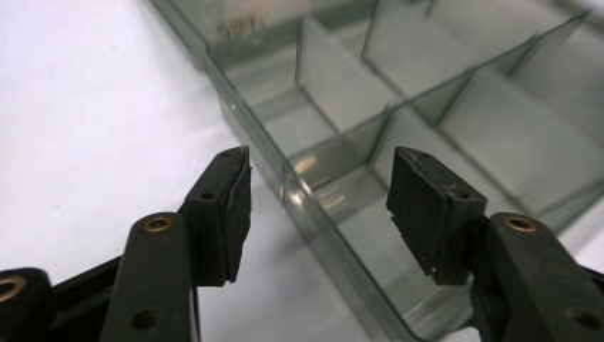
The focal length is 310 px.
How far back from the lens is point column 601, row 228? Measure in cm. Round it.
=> 14 cm
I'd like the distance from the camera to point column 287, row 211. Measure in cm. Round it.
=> 13 cm
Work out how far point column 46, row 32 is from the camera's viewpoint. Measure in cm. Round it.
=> 19 cm
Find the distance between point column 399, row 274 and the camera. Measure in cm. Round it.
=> 12 cm
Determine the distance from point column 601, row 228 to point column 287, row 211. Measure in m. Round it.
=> 0.15 m
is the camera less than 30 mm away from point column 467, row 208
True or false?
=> False
